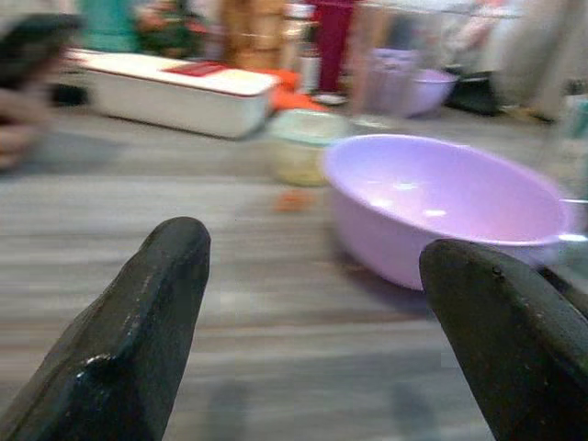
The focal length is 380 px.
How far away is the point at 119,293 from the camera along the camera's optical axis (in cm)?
6.4

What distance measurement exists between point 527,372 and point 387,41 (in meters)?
0.377

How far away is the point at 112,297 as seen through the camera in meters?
0.064

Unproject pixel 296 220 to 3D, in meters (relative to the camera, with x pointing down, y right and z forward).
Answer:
(-0.001, -0.001, 0.283)

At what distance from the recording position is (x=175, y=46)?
0.550 meters

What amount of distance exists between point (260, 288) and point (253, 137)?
0.252m

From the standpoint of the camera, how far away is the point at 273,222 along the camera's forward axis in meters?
0.276

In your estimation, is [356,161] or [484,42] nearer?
[356,161]

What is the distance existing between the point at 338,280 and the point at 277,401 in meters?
0.087

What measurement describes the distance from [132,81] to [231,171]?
167 millimetres

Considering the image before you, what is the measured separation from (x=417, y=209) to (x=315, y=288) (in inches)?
4.07

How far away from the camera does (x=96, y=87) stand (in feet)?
1.370

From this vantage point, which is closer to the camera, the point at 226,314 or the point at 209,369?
the point at 209,369

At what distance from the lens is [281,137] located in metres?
0.315

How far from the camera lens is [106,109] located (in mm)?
431

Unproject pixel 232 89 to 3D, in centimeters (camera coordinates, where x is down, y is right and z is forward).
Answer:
(-13.5, -6.6, 38.2)

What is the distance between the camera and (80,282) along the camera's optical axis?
20.3 centimetres

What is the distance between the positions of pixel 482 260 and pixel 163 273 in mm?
65

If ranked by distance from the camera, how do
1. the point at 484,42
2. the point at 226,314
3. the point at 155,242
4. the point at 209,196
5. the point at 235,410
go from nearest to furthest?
the point at 155,242 → the point at 235,410 → the point at 226,314 → the point at 209,196 → the point at 484,42

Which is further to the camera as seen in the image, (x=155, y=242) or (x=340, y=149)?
(x=340, y=149)

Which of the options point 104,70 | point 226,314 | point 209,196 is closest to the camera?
point 226,314

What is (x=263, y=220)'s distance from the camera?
0.909ft

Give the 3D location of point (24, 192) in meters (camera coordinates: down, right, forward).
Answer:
(-0.021, -0.202, 0.275)
